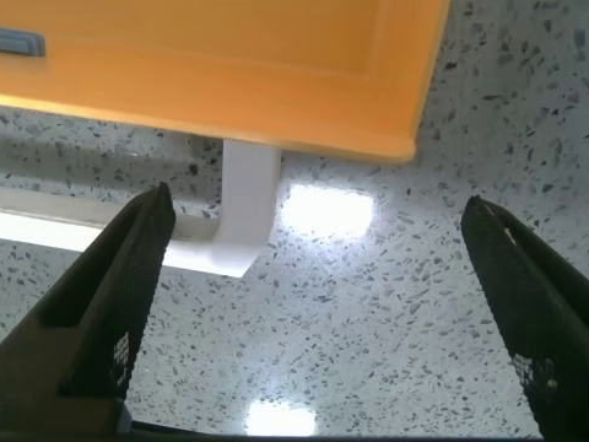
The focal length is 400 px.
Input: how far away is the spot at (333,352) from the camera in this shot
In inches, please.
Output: I'd say 7.2 in.
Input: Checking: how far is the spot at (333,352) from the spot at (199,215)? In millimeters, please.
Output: Approximately 88 mm.
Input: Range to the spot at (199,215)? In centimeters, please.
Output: That's 15.6 cm.
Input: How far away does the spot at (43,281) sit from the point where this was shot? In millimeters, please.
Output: Somewhere near 179 mm.
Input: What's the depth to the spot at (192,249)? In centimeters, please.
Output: The depth is 12.3 cm.
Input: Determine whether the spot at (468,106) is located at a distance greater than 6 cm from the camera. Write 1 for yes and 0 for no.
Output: 1
